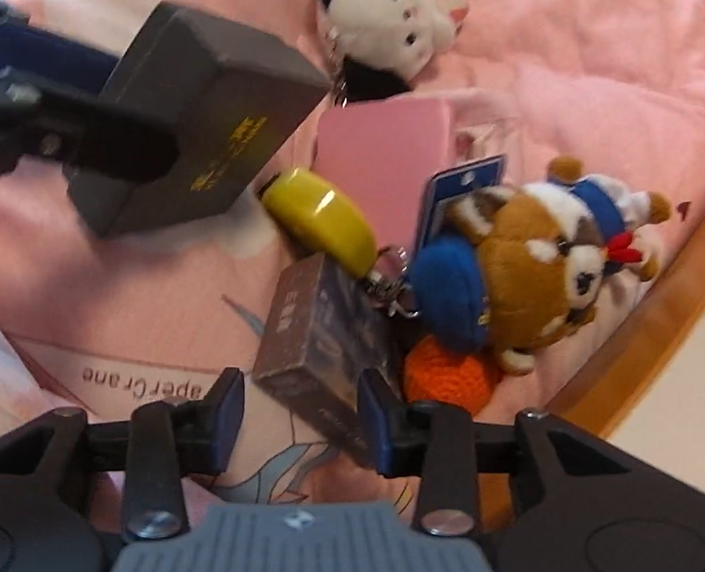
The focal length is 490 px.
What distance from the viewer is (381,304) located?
230 mm

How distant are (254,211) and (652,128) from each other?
25.5 centimetres

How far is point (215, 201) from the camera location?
179 mm

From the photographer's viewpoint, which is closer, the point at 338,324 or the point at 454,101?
the point at 338,324

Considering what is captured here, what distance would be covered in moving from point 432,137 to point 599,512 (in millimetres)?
199

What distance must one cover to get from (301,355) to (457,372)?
0.07 metres

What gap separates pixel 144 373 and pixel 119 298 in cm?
2.8

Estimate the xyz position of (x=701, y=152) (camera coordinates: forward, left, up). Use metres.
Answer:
(0.265, -0.237, 0.084)

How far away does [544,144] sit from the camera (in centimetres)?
27.8

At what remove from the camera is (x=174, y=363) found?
17.3cm

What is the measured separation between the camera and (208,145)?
14.6 centimetres

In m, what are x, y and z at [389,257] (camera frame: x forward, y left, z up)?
(0.230, -0.017, 0.013)

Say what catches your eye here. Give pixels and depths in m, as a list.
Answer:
- orange ball [449, 373]: 0.205 m
- red panda plush [538, 266]: 0.179 m
- small dark printed box [323, 340]: 0.185 m

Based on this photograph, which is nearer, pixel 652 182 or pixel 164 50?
pixel 164 50

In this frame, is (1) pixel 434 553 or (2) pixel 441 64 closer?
(1) pixel 434 553

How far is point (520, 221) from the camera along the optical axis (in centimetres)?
18.1

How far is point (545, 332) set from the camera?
0.627 ft

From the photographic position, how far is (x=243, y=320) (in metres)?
0.19
